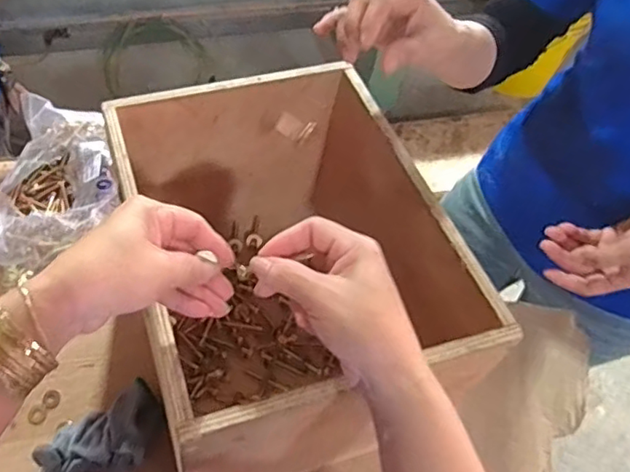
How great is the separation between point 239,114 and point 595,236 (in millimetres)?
407

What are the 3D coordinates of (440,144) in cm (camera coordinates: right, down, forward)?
(39.6, -31.0, 194.3)

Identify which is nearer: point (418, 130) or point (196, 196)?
point (196, 196)

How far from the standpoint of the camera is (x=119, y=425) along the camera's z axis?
0.56 metres

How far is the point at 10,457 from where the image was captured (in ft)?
1.86

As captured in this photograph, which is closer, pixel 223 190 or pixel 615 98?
pixel 615 98

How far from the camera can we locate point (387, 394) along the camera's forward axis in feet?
1.12

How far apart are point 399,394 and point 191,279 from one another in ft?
0.48

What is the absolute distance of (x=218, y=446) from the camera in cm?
41.2

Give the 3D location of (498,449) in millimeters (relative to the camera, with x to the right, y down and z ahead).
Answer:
(187, 221, 663)

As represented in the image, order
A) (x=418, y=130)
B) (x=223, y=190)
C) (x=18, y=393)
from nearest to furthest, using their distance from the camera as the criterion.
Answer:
(x=18, y=393), (x=223, y=190), (x=418, y=130)

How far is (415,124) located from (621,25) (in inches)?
56.86

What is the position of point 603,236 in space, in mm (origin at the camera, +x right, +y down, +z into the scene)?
(303, -4, 669)

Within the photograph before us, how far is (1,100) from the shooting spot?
840 millimetres

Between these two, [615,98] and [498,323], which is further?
[615,98]

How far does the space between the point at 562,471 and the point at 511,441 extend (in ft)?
3.41

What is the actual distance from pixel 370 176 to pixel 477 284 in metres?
0.18

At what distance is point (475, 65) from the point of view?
2.216 ft

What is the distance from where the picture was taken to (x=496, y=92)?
2263 mm

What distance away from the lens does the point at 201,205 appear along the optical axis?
0.71 meters

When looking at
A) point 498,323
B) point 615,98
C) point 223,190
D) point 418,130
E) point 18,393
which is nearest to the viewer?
point 18,393

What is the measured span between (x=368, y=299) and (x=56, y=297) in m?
0.18

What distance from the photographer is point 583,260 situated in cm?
63.8
